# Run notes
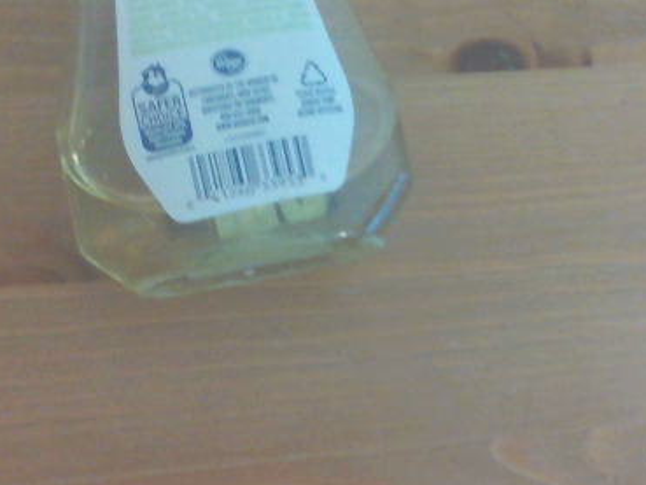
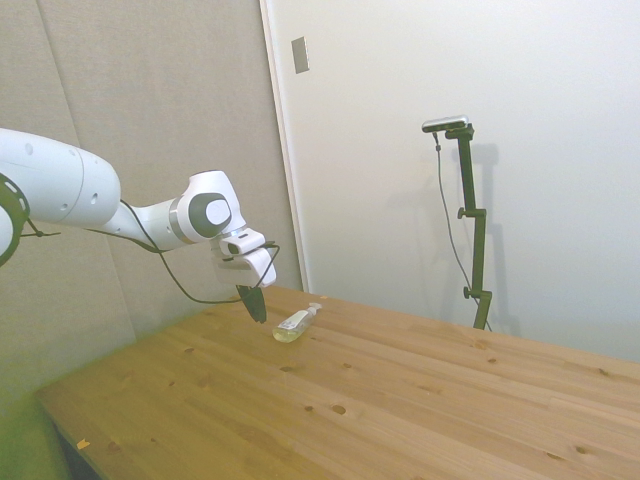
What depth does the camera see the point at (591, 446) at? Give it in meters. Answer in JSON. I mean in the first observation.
{"result_m": 0.257}

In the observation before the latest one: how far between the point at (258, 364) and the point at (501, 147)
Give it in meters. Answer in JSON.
{"result_m": 0.082}

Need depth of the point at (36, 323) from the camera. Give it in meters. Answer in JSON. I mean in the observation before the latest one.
{"result_m": 0.249}

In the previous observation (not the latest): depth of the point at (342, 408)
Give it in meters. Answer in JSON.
{"result_m": 0.253}

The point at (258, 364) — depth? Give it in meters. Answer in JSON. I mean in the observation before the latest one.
{"result_m": 0.252}

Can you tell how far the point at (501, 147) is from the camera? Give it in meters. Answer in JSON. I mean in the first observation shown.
{"result_m": 0.266}

